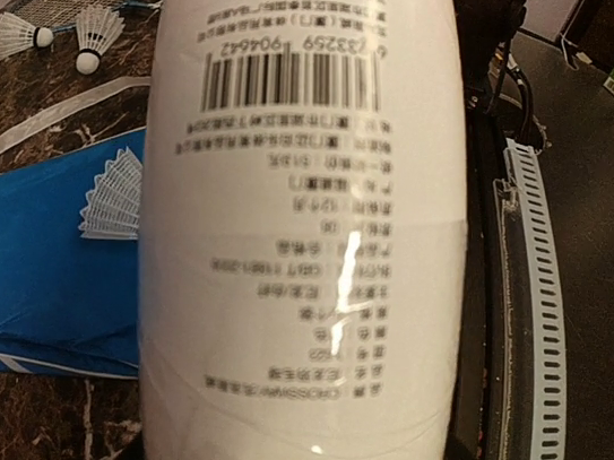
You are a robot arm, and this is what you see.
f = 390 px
<question>Pixel x=34, y=240 vs pixel x=365, y=69, which is nearer the lens?</question>
<answer>Pixel x=365, y=69 is nearer the lens.</answer>
<question>Pixel x=541, y=313 — depth, in millimeters?</question>
<answer>289 millimeters, roughly.</answer>
<question>Is pixel x=207, y=51 nearer to the point the photo was taken from than pixel x=574, y=211?</question>
<answer>yes</answer>
<question>how far away is pixel x=313, y=41 from pixel x=34, y=240
In millimeters, please.</question>
<answer>I get 288 millimeters.</answer>
<question>Out of pixel x=65, y=123 and pixel x=313, y=41, which is closer in?</question>
<answer>pixel x=313, y=41</answer>
<question>Estimate the distance that separates pixel x=541, y=313 and pixel x=365, y=69. In millimeters, please.</question>
<answer>It's about 324 millimeters.</answer>
